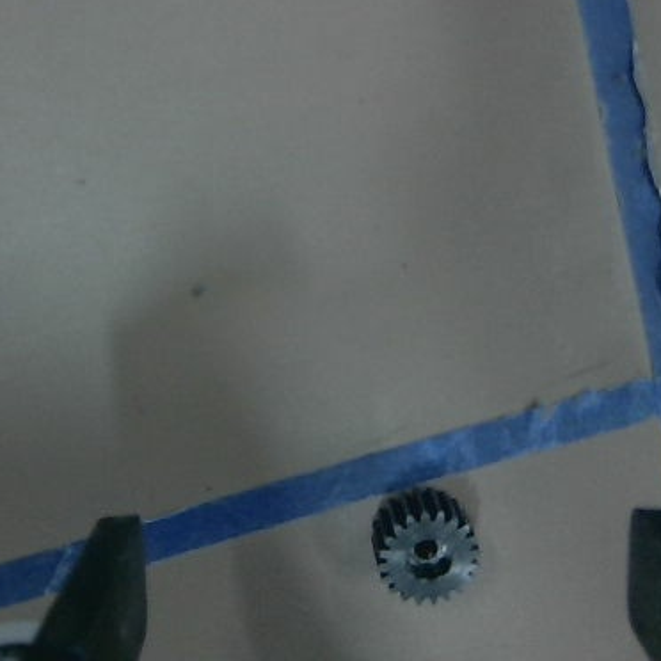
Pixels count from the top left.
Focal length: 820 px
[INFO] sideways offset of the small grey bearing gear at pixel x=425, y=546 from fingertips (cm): right by 1.1
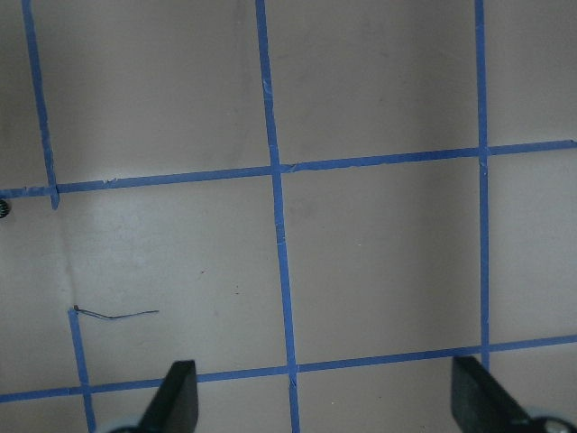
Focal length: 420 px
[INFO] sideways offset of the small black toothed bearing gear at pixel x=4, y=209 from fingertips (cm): left by 32.8
